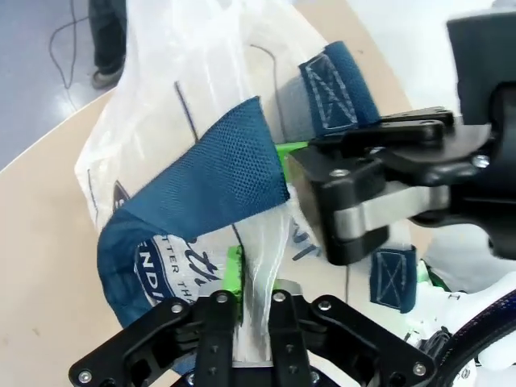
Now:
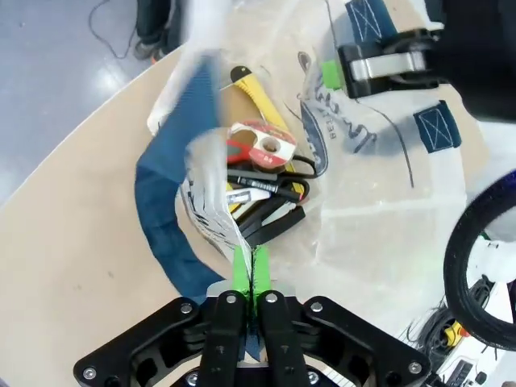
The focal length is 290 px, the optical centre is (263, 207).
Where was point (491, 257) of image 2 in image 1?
[452, 308]
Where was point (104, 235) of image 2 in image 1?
[28, 293]
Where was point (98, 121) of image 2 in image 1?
[25, 164]
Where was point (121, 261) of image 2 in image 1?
[46, 323]
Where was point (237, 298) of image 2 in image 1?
on the gripper
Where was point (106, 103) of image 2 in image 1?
[35, 145]
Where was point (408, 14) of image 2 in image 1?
[372, 57]
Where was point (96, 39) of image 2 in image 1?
[55, 65]
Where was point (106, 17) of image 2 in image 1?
[68, 42]
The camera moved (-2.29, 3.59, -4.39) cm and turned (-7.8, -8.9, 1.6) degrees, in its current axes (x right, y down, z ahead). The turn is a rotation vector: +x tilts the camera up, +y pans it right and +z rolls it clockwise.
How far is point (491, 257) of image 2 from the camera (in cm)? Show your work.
Same point in image 1: (452, 308)
Lens distortion: too large to triangulate
Depth ≈ 63.6 cm
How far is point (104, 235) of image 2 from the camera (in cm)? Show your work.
Same point in image 1: (28, 293)
Lens distortion: too large to triangulate
Depth ≈ 36.9 cm
